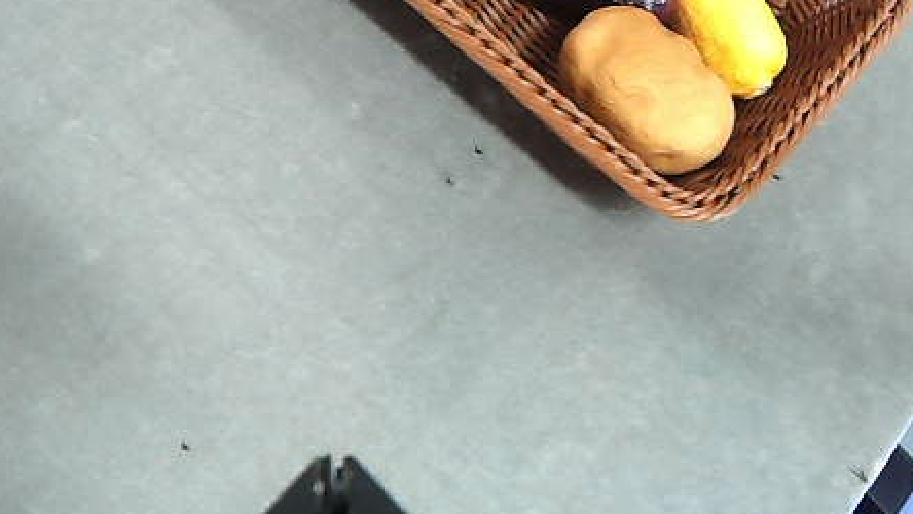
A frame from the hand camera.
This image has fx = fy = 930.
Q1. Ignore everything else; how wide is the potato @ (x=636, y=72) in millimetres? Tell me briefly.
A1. For the potato @ (x=636, y=72), the width is 59 mm.

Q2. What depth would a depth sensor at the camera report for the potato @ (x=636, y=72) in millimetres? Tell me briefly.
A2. The potato @ (x=636, y=72) appears at a camera distance of 441 mm.

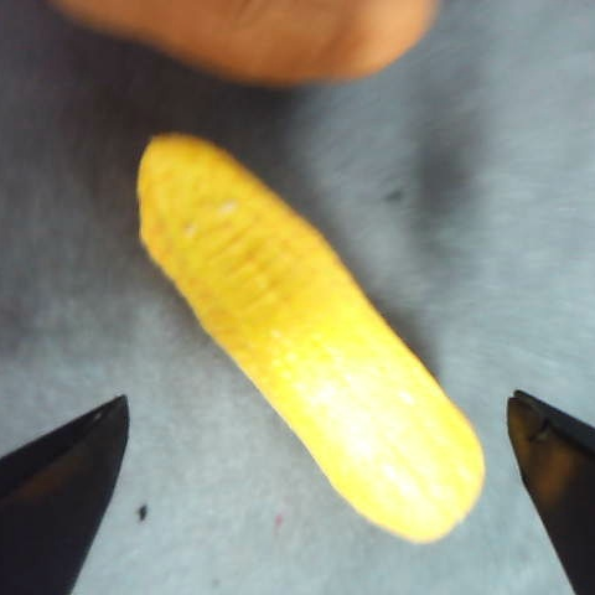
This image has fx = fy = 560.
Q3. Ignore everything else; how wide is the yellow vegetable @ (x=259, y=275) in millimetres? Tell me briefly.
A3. For the yellow vegetable @ (x=259, y=275), the width is 37 mm.

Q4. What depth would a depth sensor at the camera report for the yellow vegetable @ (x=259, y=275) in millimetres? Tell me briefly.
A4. The yellow vegetable @ (x=259, y=275) appears at a camera distance of 136 mm.

